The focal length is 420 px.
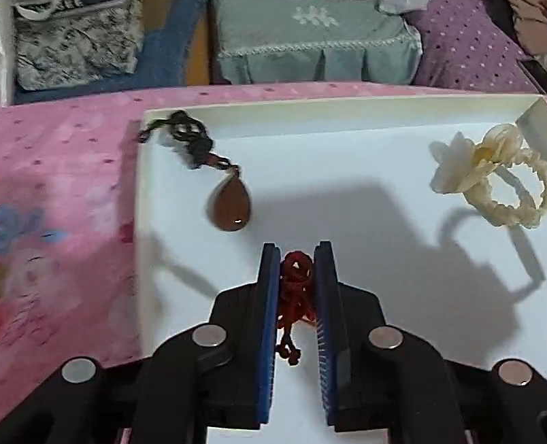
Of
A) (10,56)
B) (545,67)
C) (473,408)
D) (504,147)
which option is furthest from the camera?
(545,67)

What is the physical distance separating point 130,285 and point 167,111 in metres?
0.114

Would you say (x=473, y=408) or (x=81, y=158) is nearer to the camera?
(x=473, y=408)

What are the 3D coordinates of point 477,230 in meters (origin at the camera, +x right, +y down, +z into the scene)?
(0.144, 0.010, 0.274)

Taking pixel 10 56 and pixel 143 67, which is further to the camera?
pixel 143 67

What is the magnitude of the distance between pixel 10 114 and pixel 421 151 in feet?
1.105

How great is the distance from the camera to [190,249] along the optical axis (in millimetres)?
253

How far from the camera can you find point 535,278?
0.257m

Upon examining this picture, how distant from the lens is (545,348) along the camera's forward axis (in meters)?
0.232

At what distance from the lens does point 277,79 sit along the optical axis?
2.867ft

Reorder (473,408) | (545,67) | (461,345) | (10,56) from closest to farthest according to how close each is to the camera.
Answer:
(473,408)
(461,345)
(10,56)
(545,67)

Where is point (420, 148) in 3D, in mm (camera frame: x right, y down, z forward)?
(113, -55, 306)

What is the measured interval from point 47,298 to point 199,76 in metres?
0.672

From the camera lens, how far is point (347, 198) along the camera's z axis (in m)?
0.280

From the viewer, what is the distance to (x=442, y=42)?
2.659 ft

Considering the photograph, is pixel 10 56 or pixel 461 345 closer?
pixel 461 345

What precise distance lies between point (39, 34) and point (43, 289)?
1.945 feet

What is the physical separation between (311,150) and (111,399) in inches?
9.88

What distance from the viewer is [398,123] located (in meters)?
0.308

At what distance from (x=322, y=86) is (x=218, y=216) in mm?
148

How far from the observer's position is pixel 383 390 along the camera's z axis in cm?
7.0

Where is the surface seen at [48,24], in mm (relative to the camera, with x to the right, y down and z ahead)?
(-399, -324, 595)

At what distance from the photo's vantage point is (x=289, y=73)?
87.1 cm
